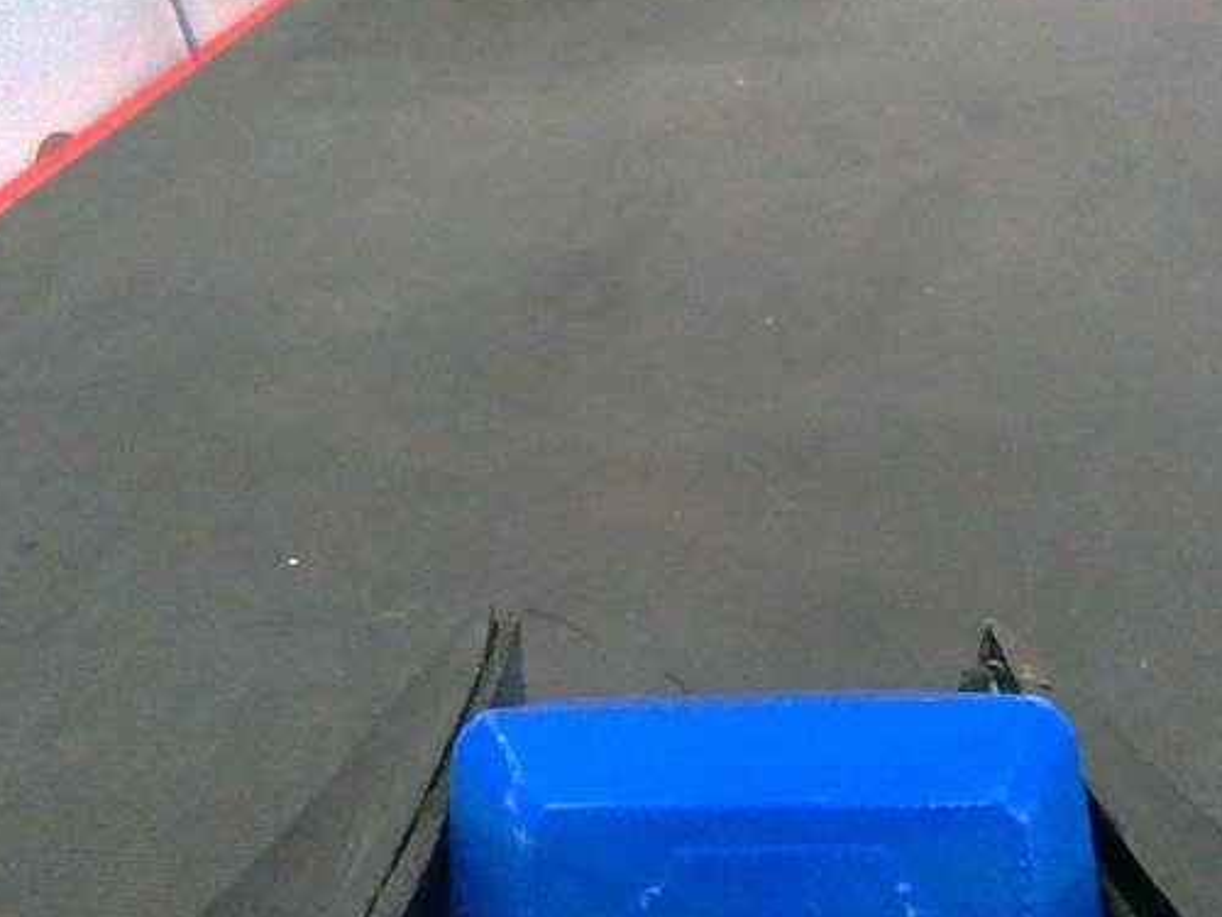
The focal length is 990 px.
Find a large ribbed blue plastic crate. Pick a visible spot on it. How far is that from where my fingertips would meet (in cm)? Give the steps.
Where the fingertips would meet: pixel (750, 623), depth ≈ 10.0 cm
Large ribbed blue plastic crate: pixel (898, 825), depth ≈ 6.1 cm
Forward = object depth - fingertip depth = 6.1 - 10.0 = -3.9 cm
Right of the fingertips ≈ 0.6 cm
Down from the fingertips ≈ 0.4 cm
Straight-line distance = √(forward² + right² + down²) = √((-3.9)² + 0.6² + 0.4²) = 4.0 cm
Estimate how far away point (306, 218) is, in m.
0.77
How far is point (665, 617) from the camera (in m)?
0.42
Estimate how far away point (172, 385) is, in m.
0.60
